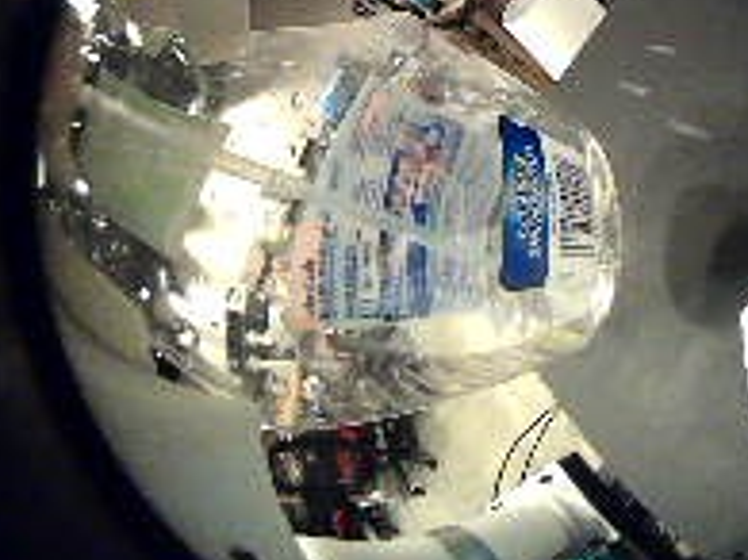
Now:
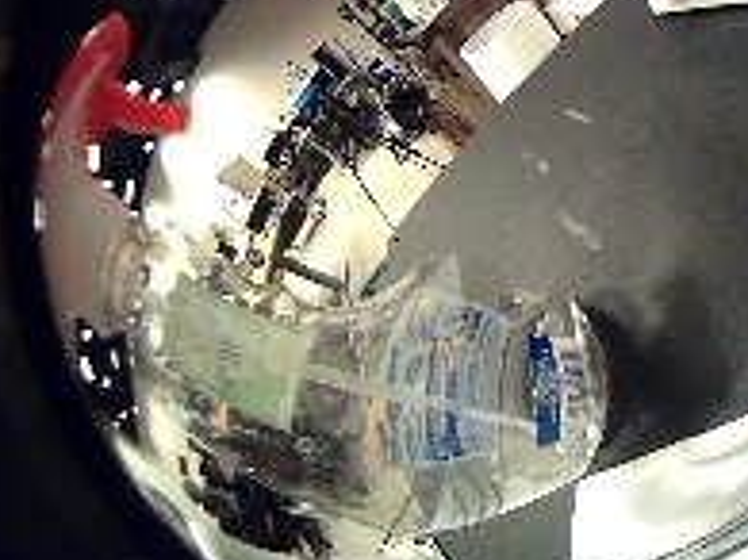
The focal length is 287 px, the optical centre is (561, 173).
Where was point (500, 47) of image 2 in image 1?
[537, 14]
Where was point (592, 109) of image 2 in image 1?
[670, 44]
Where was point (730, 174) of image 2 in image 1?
out of view
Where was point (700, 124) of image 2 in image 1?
out of view
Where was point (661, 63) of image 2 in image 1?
[720, 3]
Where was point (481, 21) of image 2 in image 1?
out of view
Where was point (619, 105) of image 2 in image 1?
[693, 38]
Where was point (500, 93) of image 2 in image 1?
[544, 57]
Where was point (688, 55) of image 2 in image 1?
out of view
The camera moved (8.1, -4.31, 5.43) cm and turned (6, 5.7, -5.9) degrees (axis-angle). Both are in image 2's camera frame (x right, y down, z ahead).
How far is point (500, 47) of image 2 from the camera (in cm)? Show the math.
In image 1: (537, 14)
Lens distortion: too large to triangulate
Estimated depth ≈ 75.6 cm
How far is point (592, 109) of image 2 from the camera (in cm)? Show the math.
In image 1: (670, 44)
Lens distortion: too large to triangulate
Estimated depth ≈ 29.4 cm
